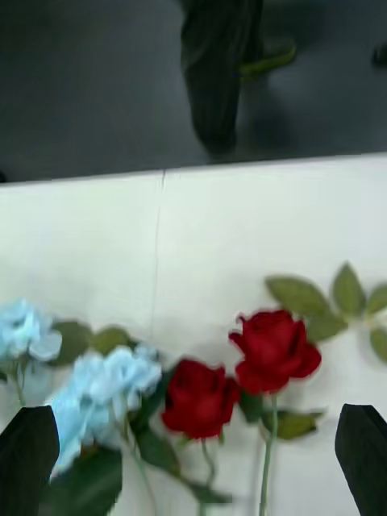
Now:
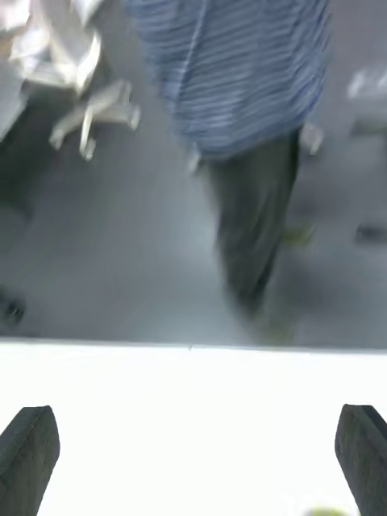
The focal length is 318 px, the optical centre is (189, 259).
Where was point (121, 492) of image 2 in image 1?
[103, 307]
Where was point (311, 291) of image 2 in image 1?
[312, 132]
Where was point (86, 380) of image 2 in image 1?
[56, 211]
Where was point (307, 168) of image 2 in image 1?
out of view
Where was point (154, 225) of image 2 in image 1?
[132, 67]
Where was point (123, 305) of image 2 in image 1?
[108, 163]
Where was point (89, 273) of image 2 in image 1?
[66, 132]
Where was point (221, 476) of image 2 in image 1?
[201, 284]
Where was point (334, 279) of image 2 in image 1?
[340, 116]
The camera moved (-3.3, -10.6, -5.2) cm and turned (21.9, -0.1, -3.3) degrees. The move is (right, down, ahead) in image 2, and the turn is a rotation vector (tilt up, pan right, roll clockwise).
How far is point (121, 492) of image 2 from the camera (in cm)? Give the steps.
Same point in image 1: (103, 307)
Lens distortion: too large to triangulate
Depth ≈ 44.1 cm
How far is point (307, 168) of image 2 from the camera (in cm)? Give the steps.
Same point in image 1: out of view, so can't triangulate
Depth ≈ 159.4 cm
